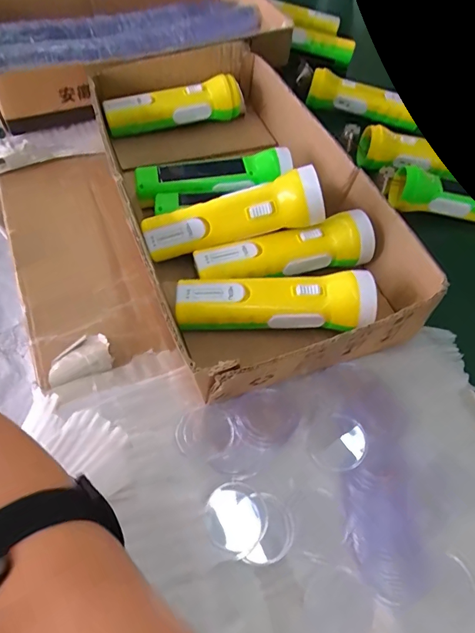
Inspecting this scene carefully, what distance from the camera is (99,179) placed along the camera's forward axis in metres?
0.485

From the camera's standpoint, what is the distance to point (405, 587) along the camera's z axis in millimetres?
285

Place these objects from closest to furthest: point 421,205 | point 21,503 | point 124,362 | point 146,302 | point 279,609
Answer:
1. point 21,503
2. point 279,609
3. point 124,362
4. point 146,302
5. point 421,205

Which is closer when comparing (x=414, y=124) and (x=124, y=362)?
(x=124, y=362)

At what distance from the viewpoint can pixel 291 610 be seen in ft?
0.902

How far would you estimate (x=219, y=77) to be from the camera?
50.7cm

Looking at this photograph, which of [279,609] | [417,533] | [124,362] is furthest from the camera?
[124,362]

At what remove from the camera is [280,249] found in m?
0.398

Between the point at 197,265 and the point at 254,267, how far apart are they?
52 millimetres

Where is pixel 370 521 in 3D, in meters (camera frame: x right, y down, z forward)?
(0.093, 0.144, 0.306)

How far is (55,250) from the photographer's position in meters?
0.425

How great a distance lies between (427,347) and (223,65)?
0.406 metres

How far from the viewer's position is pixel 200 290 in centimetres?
36.2

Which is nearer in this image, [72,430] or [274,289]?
[72,430]

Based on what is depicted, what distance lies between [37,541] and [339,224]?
33.9cm

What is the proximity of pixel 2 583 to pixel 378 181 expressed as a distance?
524 millimetres

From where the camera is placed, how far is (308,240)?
1.302 feet

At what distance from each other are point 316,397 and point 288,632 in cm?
15.9

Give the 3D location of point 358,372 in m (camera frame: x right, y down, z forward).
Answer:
(0.102, 0.048, 0.368)

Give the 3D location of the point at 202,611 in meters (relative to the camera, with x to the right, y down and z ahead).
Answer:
(-0.022, 0.183, 0.269)

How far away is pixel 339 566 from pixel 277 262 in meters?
0.243

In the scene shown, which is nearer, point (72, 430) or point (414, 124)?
point (72, 430)

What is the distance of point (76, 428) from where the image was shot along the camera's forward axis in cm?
32.3
